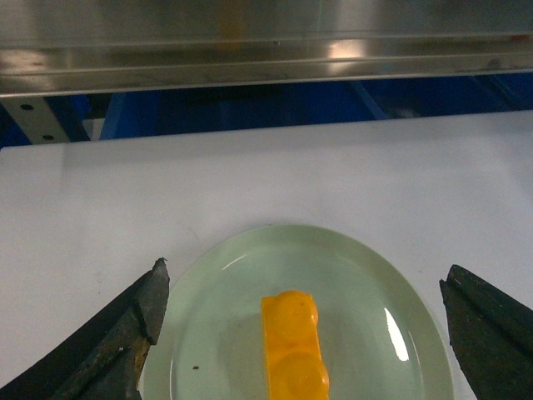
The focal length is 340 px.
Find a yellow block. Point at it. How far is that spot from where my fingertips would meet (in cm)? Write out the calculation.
Where the fingertips would meet: at (306, 283), depth ~ 10.0 cm
Yellow block: at (296, 372), depth ~ 16.2 cm
Ahead = object depth - fingertip depth = 16.2 - 10.0 = 6.2 cm
Right of the fingertips ~ 0.1 cm
Down from the fingertips ~ 5.7 cm
Straight-line distance = sqrt(ahead**2 + right**2 + down**2) = sqrt(6.2**2 + 0.1**2 + 5.7**2) = 8.4 cm
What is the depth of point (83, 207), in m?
0.272
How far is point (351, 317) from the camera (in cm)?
23.4
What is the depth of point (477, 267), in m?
0.269
